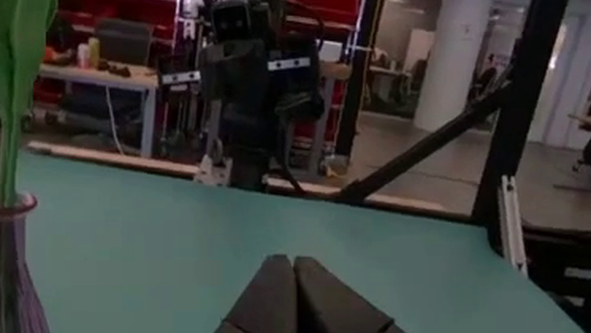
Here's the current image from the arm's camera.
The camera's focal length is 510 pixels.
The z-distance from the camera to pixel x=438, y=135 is 772 millimeters.
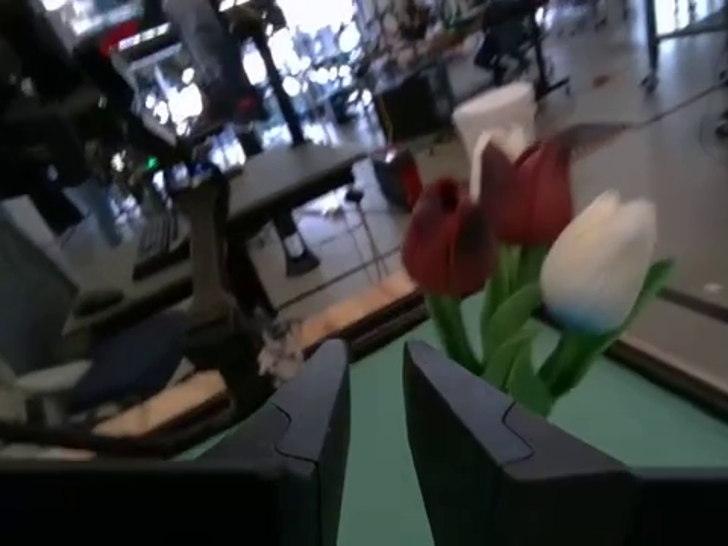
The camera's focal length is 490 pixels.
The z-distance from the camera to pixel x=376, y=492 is 480 millimeters.
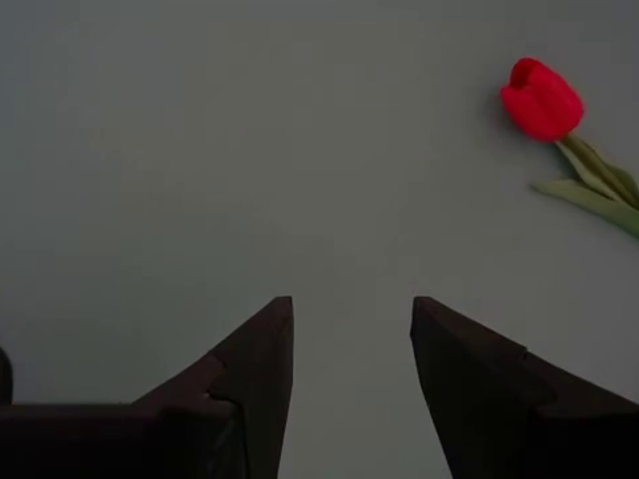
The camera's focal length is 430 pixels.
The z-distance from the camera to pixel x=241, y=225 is 216 millimeters.
